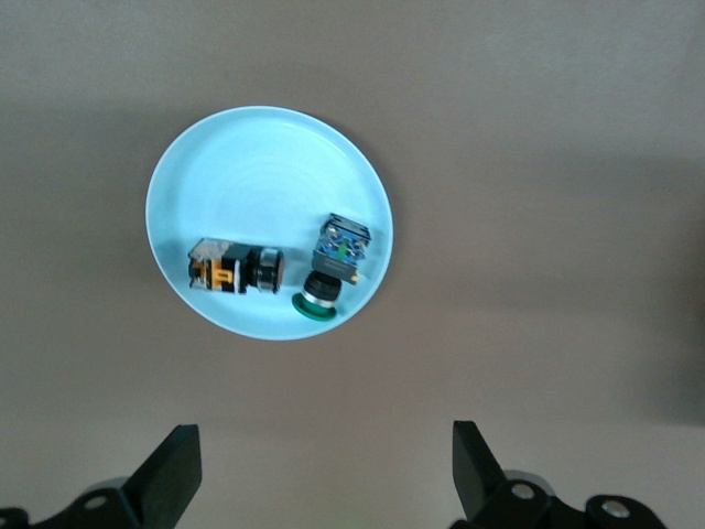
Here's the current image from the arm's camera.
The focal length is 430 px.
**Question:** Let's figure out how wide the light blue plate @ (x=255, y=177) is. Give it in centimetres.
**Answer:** 18.5 centimetres

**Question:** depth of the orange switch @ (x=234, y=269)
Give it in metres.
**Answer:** 0.314 metres

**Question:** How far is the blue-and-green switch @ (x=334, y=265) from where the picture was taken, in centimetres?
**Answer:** 31.9 centimetres

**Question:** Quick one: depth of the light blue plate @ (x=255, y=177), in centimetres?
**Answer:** 32.2 centimetres

